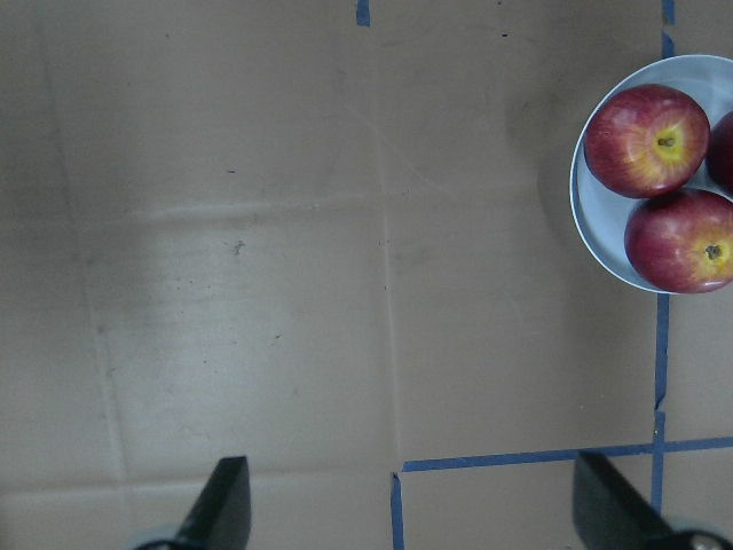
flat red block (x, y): No flat red block in view.
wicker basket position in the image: Not found.
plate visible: Yes.
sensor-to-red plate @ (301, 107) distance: Not in frame.
